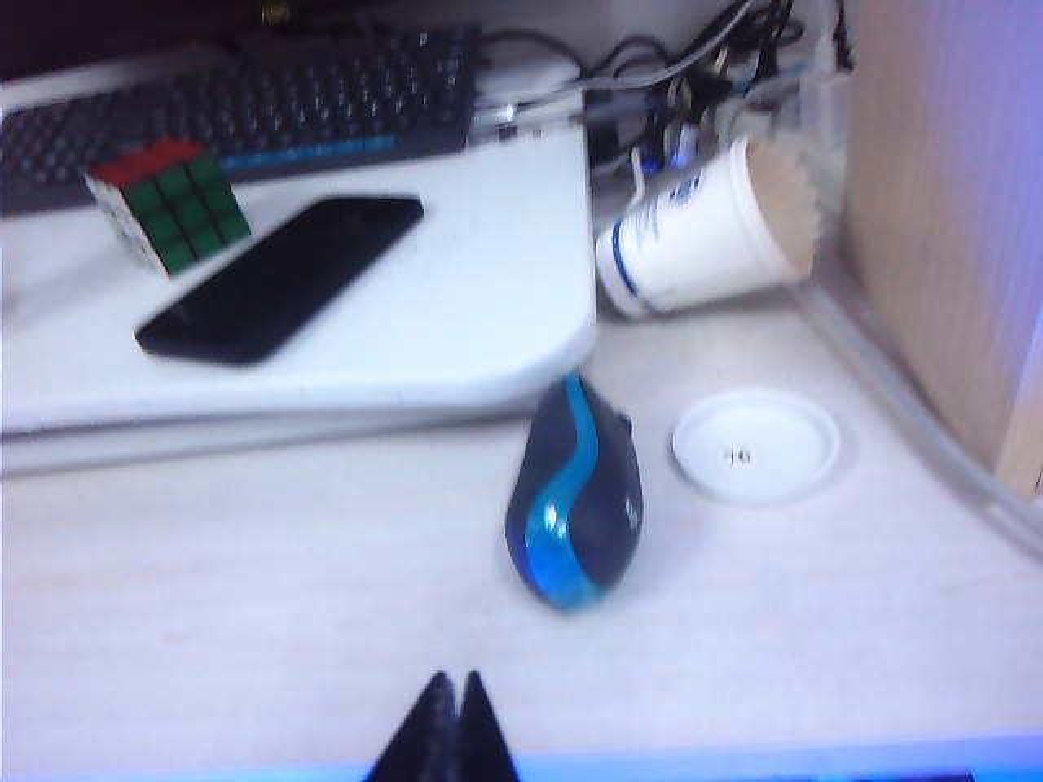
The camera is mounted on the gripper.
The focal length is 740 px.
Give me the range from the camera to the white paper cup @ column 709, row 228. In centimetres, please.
34.5
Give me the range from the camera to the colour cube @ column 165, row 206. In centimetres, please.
42.1
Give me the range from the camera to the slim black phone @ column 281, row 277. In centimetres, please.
38.4
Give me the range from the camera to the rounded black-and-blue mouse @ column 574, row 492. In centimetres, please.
25.0
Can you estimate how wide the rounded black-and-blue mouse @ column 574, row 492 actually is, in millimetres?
47
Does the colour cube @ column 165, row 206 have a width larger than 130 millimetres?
no
